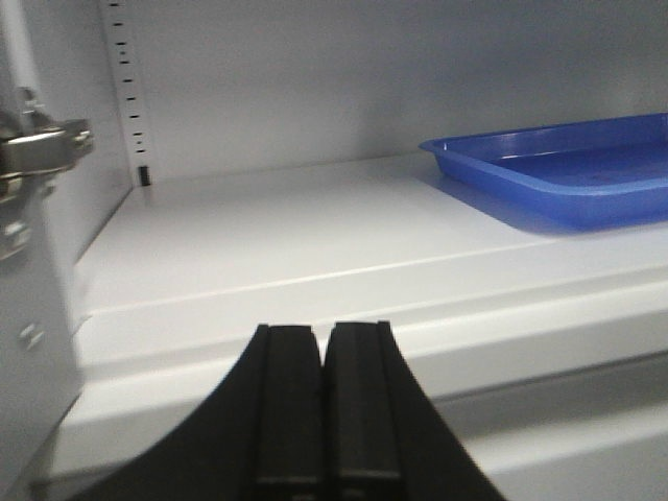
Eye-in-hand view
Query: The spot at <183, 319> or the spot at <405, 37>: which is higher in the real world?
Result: The spot at <405, 37>
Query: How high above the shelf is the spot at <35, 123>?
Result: 10.9 cm
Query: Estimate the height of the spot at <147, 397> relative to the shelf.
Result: 0.0 cm
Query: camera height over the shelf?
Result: 12.4 cm
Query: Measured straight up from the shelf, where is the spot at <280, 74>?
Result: 11.1 cm
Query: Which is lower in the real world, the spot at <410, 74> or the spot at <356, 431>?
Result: The spot at <356, 431>
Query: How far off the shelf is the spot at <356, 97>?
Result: 7.5 cm
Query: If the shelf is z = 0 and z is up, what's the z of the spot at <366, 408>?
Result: 7.1 cm
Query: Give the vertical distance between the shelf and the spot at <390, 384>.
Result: 7.0 cm
